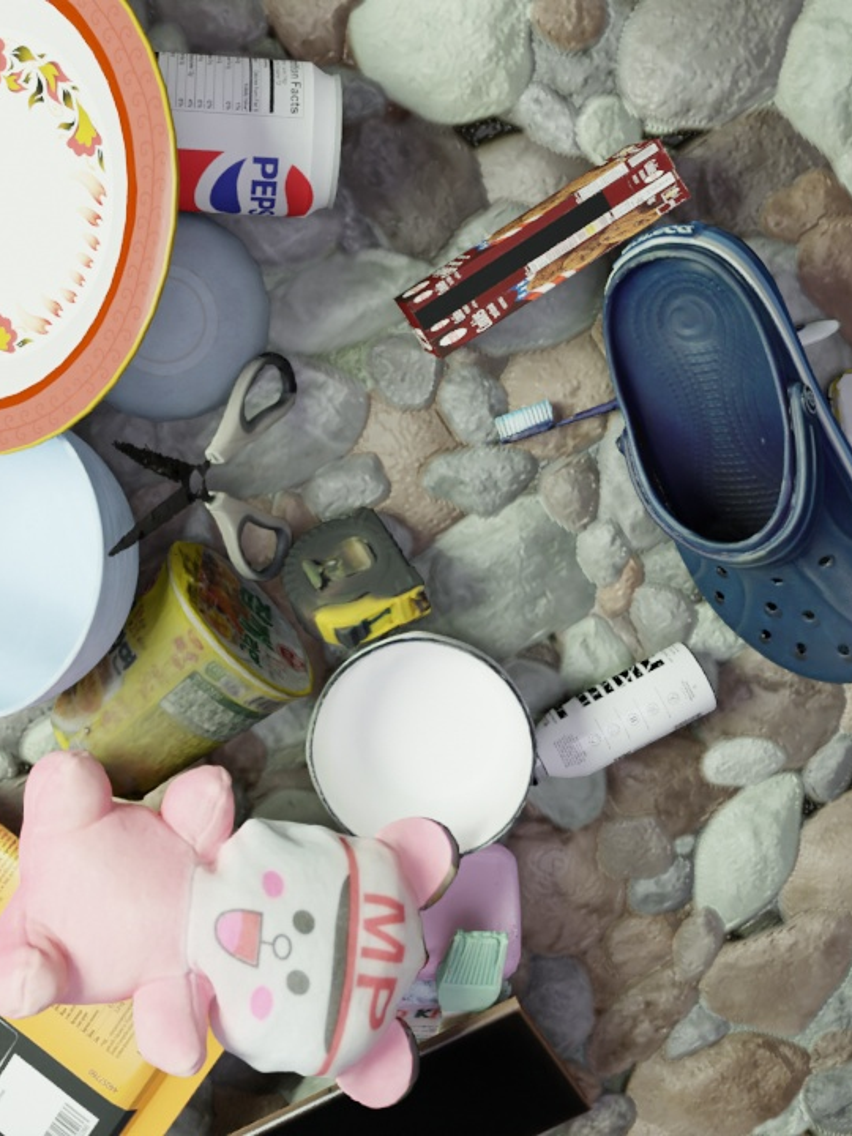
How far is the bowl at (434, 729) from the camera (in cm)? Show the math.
Edge pixels: (305, 743), (534, 742)
Real span ≈ 11.8 cm
Apparent span = sqrt((534 - 305)^2 + (743 - 742)^2) = 229 px
Focal length ≈ 1450 px
Depth = focal length * real span / apparent span = 1450 * 11.8 / 229 = 74.7 cm
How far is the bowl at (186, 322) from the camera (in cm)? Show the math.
Edge pixels: (225, 228), (147, 419)
Real span ≈ 10.1 cm
Apparent span = sqrt((225 - 147)^2 + (419 - 228)^2) = 206 px
Depth = focal length * real span / apparent span = 1450 * 10.1 / 206 = 71.1 cm
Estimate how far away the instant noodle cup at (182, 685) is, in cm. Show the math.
Edge pixels: (273, 602), (116, 794)
Real span ≈ 12.4 cm
Apparent span = sqrt((273 - 116)^2 + (794 - 602)^2) = 248 px
Depth = focal length * real span / apparent span = 1450 * 12.4 / 248 = 72.5 cm
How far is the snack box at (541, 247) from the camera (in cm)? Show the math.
Edge pixels: (413, 329), (672, 161)
Real span ≈ 15.1 cm
Apparent span = sqrt((672 - 413)^2 + (329 - 161)^2) = 309 px
Depth = focal length * real span / apparent span = 1450 * 15.1 / 309 = 70.9 cm
